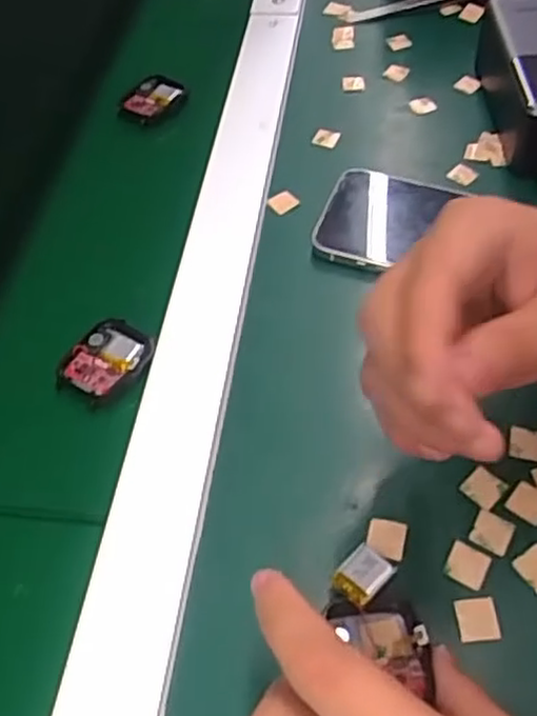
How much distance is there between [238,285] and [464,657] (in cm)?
37.3

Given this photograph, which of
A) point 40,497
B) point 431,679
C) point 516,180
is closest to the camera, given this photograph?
point 431,679

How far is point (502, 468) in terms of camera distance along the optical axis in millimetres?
345

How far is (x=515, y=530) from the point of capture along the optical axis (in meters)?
0.325

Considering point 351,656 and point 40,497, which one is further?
point 40,497

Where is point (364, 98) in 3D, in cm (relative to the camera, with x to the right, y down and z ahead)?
(6.8, -18.4, 51.0)

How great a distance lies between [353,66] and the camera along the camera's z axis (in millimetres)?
531

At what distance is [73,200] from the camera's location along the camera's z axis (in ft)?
1.542

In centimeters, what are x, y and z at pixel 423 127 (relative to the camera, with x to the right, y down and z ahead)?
(10.4, -15.4, 48.3)

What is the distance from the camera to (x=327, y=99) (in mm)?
509

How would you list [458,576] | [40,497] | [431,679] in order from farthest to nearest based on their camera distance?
[40,497] > [458,576] > [431,679]

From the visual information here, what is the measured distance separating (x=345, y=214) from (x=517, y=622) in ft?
0.762

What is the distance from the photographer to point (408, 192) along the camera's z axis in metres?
0.439

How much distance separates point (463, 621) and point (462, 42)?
1.375ft

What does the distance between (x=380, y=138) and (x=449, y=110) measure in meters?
0.058

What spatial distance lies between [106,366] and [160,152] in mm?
183

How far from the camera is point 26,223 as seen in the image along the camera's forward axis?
0.964m

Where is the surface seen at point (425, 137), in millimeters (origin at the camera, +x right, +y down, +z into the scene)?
(104, -146, 477)

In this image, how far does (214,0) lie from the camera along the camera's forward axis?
62.7cm

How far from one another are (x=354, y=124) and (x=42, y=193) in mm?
576

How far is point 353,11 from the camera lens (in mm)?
572

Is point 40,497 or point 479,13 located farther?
point 479,13

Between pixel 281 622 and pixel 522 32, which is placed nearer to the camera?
pixel 281 622
